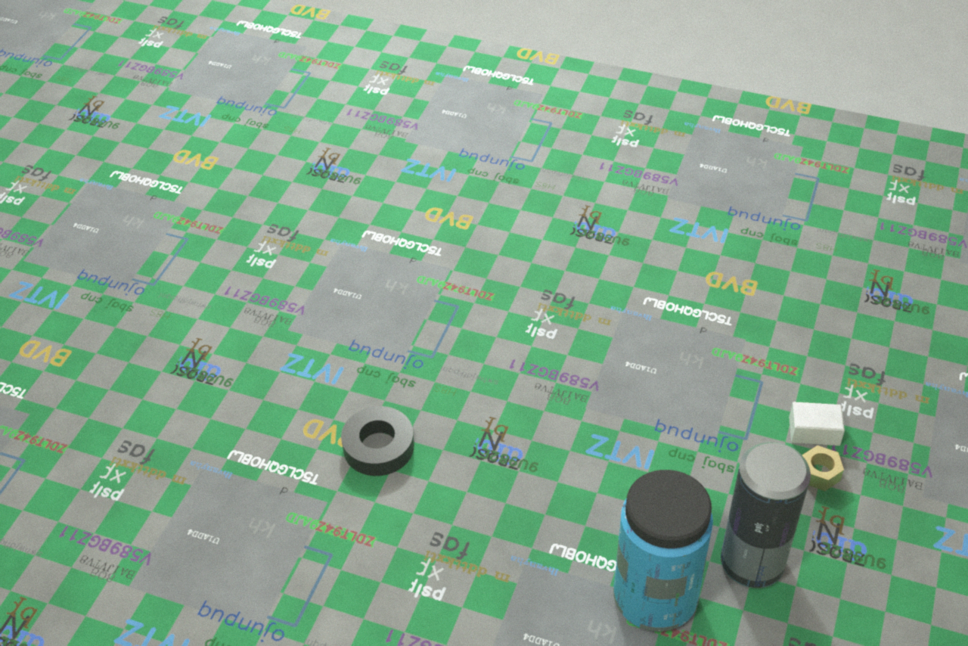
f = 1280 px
Input: the depth at the block at (x=816, y=423) in cm? Answer in a sentence.
Output: The depth at the block at (x=816, y=423) is 113.2 cm.
Input: How long would a straight line from the block at (x=816, y=423) to the spot at pixel (x=91, y=45) be in cm? Answer in a sentence.
Output: The direct distance between the block at (x=816, y=423) and the spot at pixel (x=91, y=45) works out to 99.7 cm.
Input: What's the distance between the jar at (x=662, y=549) and the can at (x=764, y=514) in cm? Answer in a sentence.
Output: The actual distance between the jar at (x=662, y=549) and the can at (x=764, y=514) is close to 8.9 cm.
Input: How far off is the spot at pixel (x=91, y=45) from whoever took this picture in cm? Answer in a sentence.
Output: The spot at pixel (x=91, y=45) appears at a camera distance of 158.3 cm.
Input: i need the depth for the jar at (x=662, y=549)
In cm, please. Answer in a sentence.
Output: The image puts the jar at (x=662, y=549) at a depth of 93.8 cm.
